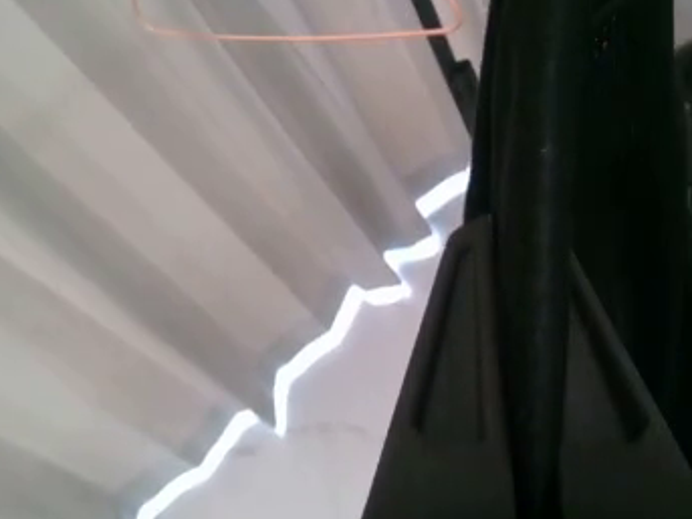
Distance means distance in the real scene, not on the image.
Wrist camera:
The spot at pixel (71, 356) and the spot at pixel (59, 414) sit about 0.14 meters from each other.
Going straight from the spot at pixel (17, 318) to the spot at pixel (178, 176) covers 0.41 meters.
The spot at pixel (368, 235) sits 1.76 meters from the camera.
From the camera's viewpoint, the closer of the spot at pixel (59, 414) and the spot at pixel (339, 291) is the spot at pixel (59, 414).
